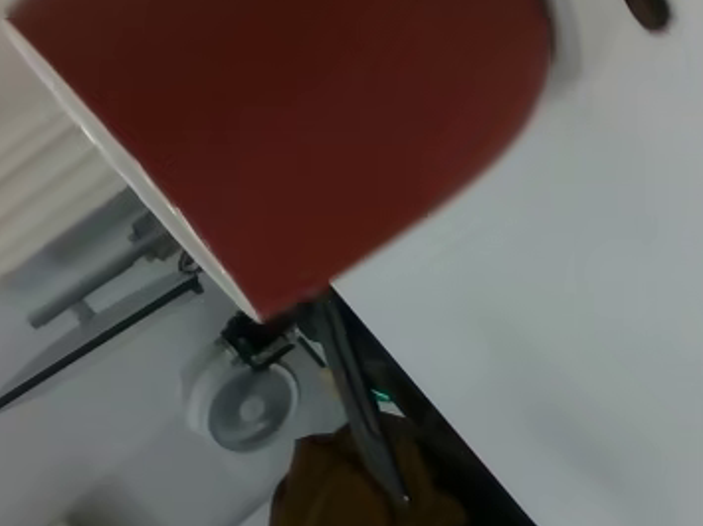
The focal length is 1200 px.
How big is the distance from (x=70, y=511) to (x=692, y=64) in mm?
2952

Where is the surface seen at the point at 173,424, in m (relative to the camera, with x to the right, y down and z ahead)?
(-0.446, 0.406, 3.034)

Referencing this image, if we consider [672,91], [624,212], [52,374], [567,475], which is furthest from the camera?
[52,374]

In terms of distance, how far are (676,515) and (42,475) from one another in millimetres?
2689

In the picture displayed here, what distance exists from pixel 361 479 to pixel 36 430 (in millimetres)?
1071

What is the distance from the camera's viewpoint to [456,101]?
0.24 m

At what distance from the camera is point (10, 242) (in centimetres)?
88.4

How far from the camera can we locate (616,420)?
1.493 feet

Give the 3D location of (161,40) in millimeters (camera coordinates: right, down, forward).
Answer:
(-35, -41, 226)

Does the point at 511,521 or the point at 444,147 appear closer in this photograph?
the point at 444,147

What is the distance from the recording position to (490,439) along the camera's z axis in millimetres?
756

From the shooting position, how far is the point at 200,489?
3058mm

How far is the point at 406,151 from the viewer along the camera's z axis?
0.793 feet

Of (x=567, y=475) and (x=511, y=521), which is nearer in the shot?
(x=567, y=475)

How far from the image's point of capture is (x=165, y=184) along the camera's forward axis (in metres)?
0.23

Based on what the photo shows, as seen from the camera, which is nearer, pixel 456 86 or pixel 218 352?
pixel 456 86

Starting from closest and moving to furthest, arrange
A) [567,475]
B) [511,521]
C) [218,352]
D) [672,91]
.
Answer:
[672,91] < [567,475] < [511,521] < [218,352]

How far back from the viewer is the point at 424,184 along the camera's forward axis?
25.2 cm

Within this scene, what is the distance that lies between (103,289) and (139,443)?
3.408ft

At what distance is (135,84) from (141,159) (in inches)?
0.54

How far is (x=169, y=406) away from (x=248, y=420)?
0.22 meters

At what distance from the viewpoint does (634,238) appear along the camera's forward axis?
310mm

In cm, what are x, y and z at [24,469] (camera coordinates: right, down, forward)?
(-79.4, 50.6, 297.7)
